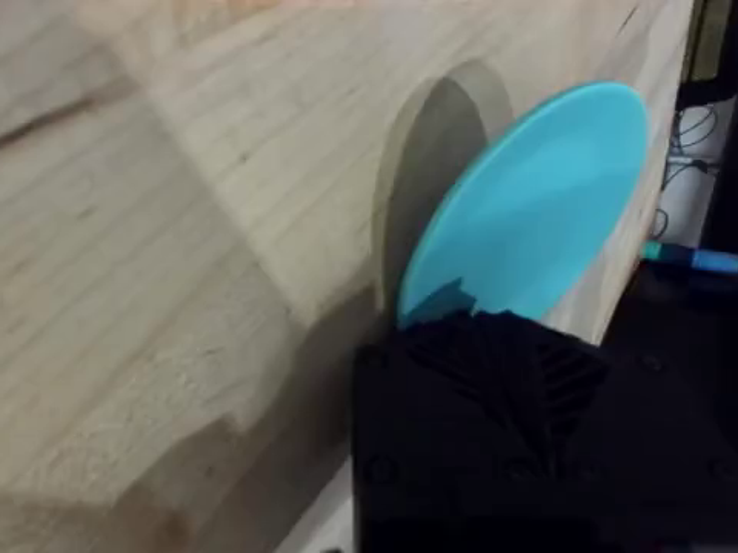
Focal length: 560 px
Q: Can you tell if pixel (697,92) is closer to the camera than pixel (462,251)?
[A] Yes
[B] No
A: [B]
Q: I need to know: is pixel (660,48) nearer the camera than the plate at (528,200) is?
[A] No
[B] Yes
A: [A]
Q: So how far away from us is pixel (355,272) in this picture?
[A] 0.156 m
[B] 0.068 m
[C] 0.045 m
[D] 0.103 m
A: [A]
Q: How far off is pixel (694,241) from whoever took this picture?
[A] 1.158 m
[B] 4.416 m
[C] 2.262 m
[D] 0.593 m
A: [C]
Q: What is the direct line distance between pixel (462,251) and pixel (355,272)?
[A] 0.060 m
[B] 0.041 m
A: [B]
